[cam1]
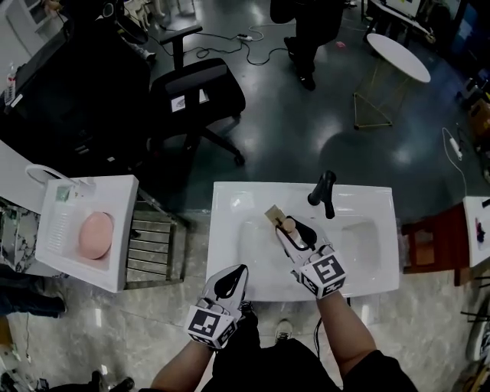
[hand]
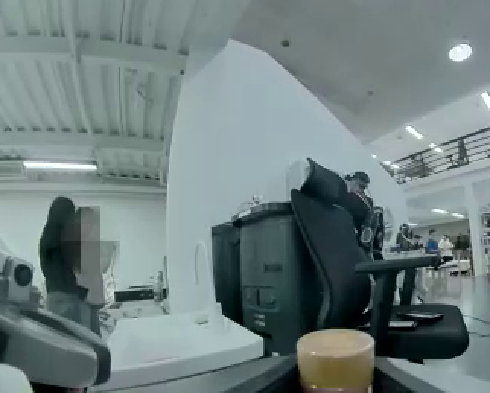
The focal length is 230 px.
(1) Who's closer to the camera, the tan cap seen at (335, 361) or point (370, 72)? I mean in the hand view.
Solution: tan cap seen at (335, 361)
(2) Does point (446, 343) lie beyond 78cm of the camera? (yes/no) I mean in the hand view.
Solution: No.
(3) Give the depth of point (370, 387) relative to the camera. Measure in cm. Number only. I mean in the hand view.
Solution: 6
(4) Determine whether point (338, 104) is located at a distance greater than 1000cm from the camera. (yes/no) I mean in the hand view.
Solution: No.
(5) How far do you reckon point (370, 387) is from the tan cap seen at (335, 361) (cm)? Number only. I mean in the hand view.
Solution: 2
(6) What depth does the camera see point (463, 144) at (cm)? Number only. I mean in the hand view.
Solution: 369
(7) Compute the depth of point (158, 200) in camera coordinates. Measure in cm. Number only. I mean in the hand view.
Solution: 441
